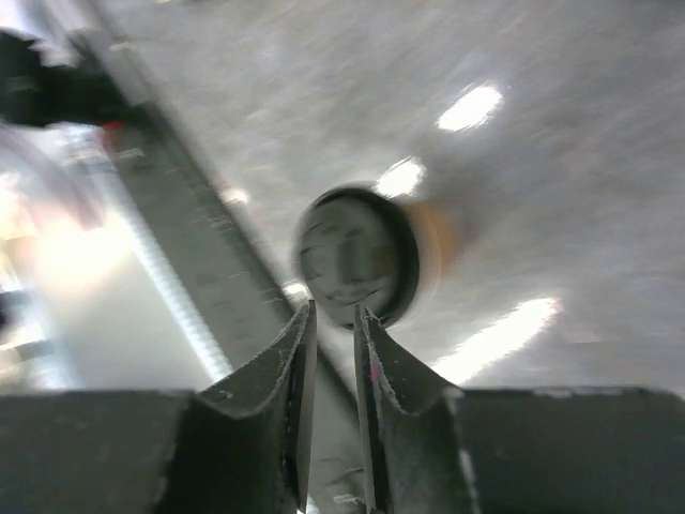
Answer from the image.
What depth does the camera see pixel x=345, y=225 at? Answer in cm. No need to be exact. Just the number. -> 23
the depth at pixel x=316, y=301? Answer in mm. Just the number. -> 254
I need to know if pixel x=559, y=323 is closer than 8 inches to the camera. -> No.
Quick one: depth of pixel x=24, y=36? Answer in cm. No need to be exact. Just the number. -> 42
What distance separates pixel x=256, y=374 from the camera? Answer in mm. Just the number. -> 88
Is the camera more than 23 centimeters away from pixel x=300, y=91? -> Yes.
